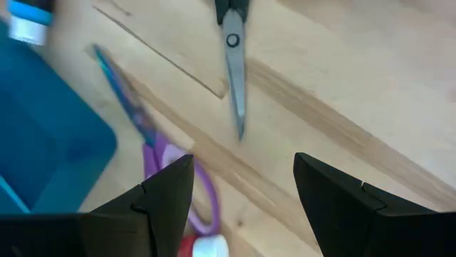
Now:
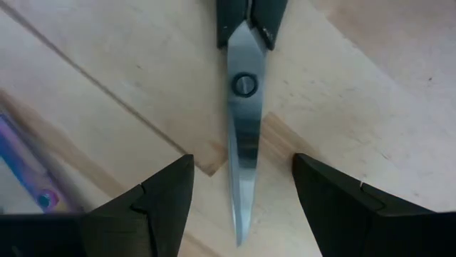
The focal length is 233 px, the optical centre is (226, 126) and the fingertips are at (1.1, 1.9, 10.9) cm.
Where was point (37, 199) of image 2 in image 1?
[130, 115]
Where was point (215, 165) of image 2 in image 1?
[223, 92]
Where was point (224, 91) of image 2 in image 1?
[223, 49]
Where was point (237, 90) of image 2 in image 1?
[229, 45]
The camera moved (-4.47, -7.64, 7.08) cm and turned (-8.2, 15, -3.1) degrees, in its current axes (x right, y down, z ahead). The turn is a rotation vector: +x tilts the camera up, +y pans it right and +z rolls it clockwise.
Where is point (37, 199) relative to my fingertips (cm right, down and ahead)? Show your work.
Same point in image 1: (130, 115)
Lens distortion: small
Without the rotation = (130, 115) rotated by (8.2, -15, 3.1) degrees = (47, 68)
Shift in y = 68 - 199 = -131 px
Pixels from centre = 68 - 126 = -58 px
Depth = (focal length × move down - pixels from centre × move ahead) / shift = (233 × (-7.64) - (-58) × 7.08) / (-131) = (-1780.12 - (-410.64)) / (-131) = -1369.48 / (-131) = 10.5 cm
Right of the camera ≈ -8.7 cm
Down from the camera ≈ 3.3 cm
From the fingertips = (right, down, depth) - fingertips = (-8.7, 3.3, 10.5) - (1.1, 1.9, 10.9) = (-9.8, 1.4, -0.4) cm
Is that point where the fingertips would close? no
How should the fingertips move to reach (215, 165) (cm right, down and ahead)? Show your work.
Same point in image 1: (223, 92)
Lens distortion: small
Without the rotation = (223, 92) rotated by (8.2, -15, 3.1) degrees = (162, 53)
Shift in y = 53 - 165 = -112 px
Pixels from centre = 53 - 126 = -73 px
Depth = (focal length × move down - pixels from centre × move ahead) / shift = (233 × (-7.64) - (-73) × 7.08) / (-112) = (-1780.12 - (-516.84)) / (-112) = -1263.28 / (-112) = 11.3 cm
Right of the camera = (x - centre x) × depth / focal length = (215 - 226) × 11.3 / 233 = -0.5 cm
Down from the camera = (y - centre y) × depth / focal length = (165 - 126) × 11.3 / 233 = 1.9 cm
From the fingertips = (right, down, depth) - fingertips = (-0.5, 1.9, 11.3) - (1.1, 1.9, 10.9) = (-1.6, 0.0, 0.4) cm
Is that point where the fingertips would close? yes
